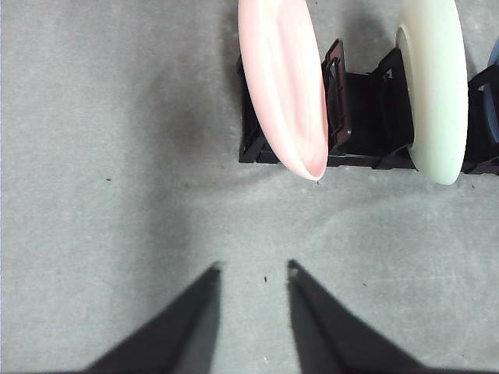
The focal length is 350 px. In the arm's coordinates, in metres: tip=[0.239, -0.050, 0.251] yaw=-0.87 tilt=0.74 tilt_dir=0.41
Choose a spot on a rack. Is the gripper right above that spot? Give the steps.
Rack: at (362, 117)
Where the gripper would land: (195, 298)
Offset right in the picture ≈ 0.183 m
Offset up in the picture ≈ 0.206 m
Picture right, in the arm's axes = (cos(yaw), sin(yaw)) = (cos(-0.87), sin(-0.87)) = (0.645, -0.764)
Picture up, in the arm's axes = (-sin(yaw), cos(yaw)) = (0.764, 0.645)
Move = offset right · picture right + offset up · picture up = 0.183 · (0.645, -0.764) + 0.206 · (0.764, 0.645) = (0.275, -0.007) m
Goal = tip + move = (0.239, -0.050) + (0.275, -0.007) = (0.514, -0.057) m
Distance to move = √(0.275² + (-0.007)²) = 0.275 m
Lined up (within 0.02 m)? 0.275 ≥ 0.02, so no
